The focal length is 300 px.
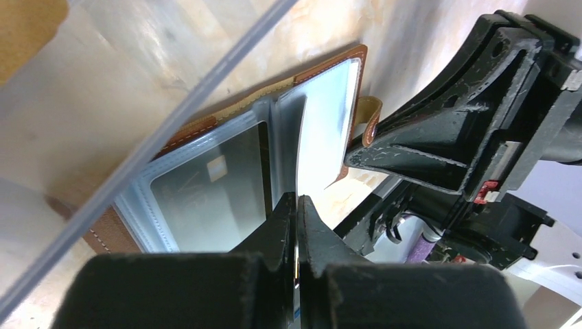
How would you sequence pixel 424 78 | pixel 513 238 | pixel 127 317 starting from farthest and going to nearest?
pixel 513 238
pixel 424 78
pixel 127 317

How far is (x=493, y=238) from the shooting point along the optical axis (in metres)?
0.325

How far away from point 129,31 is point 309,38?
0.262 feet

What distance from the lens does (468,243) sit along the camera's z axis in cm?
34.6

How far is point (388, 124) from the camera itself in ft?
0.657

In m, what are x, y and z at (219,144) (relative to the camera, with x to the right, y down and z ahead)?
(-0.032, -0.008, 0.124)

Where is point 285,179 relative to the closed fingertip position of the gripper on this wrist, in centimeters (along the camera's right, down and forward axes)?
(-0.6, -1.1, 2.3)

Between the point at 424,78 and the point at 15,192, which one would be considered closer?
the point at 15,192

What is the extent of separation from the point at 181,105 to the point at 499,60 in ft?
0.488

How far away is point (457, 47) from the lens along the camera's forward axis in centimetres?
29.6

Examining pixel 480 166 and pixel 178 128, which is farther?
pixel 480 166

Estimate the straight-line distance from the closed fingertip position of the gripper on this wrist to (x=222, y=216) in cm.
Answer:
3.8

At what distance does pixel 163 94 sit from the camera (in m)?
0.101

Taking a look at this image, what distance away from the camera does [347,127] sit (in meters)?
0.195

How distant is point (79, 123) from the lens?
0.086 meters

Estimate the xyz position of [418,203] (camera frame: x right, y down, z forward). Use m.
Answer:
(0.166, 0.053, 0.398)

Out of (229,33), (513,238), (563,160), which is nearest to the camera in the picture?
(229,33)

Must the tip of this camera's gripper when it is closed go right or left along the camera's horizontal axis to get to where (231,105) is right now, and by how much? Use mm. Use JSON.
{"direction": "left", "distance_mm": 27}

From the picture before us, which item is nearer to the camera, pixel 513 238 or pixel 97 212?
pixel 97 212

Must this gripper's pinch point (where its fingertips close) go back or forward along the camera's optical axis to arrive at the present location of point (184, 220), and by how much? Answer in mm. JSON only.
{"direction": "back", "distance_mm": 19}

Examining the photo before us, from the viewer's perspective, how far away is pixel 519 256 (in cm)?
31.2

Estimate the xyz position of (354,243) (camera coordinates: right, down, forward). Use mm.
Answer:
(72, 97, 365)

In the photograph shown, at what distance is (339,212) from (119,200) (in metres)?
0.212

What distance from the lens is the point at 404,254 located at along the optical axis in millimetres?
739

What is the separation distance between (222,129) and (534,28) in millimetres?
162

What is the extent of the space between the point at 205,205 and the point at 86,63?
0.075 metres
